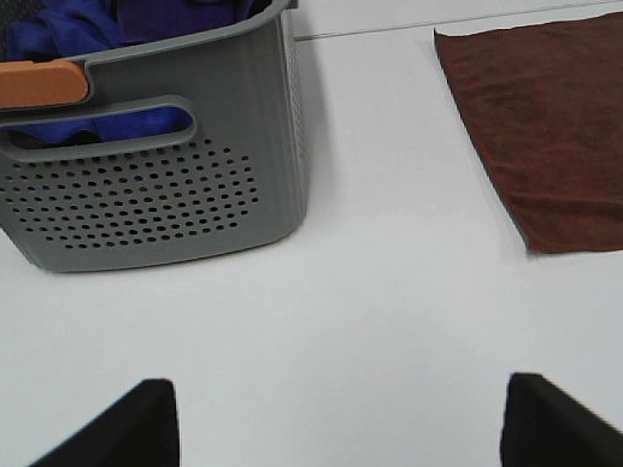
(1) alignment move for the orange handle at (x=15, y=86)?
Solution: left 17.0 centimeters and up 4.7 centimeters
(2) How far forward of the tool tip is the orange handle at (x=15, y=86), along the tool axis?
Solution: 23.6 centimeters
